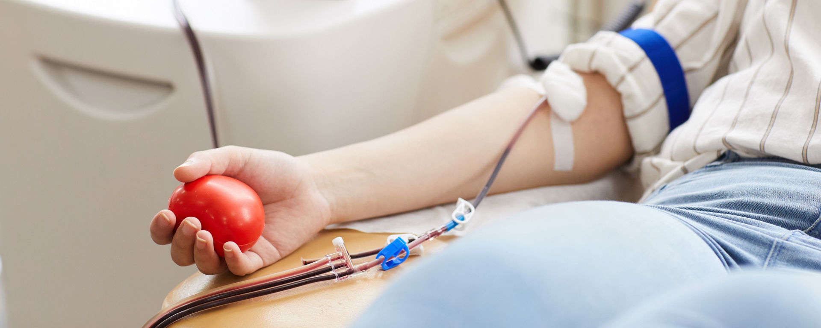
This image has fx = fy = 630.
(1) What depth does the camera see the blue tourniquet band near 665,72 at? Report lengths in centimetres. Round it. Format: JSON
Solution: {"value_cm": 58}
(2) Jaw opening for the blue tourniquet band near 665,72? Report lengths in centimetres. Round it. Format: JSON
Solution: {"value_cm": 2}
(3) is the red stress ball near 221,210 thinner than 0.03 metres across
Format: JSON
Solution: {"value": false}
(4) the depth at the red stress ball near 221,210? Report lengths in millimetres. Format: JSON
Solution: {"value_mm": 413}
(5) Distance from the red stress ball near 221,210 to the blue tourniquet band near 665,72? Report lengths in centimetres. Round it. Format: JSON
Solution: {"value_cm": 41}
